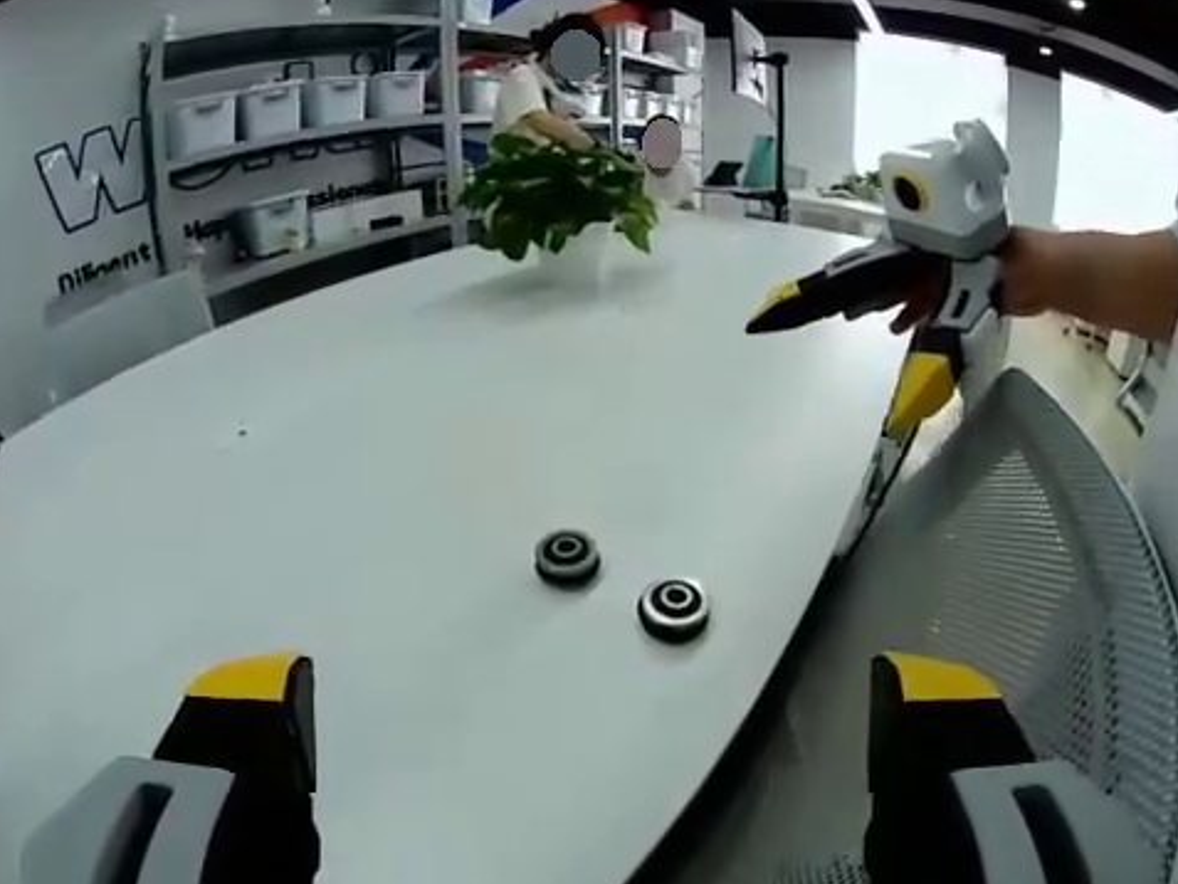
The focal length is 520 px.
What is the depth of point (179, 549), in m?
0.34
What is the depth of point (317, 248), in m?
2.00
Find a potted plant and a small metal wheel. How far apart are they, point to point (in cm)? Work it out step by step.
Potted plant: pixel (544, 196), depth: about 84.2 cm
Small metal wheel: pixel (677, 608), depth: about 29.8 cm
Gap in the image plane: about 53.1 cm
Depth gap = 84.2 - 29.8 = 54.4 cm
Total distance = sqrt(gap in the image plane^2 + depth gap^2) = sqrt(53.1^2 + 54.4^2) = 76.0 cm
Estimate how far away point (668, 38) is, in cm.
351.8
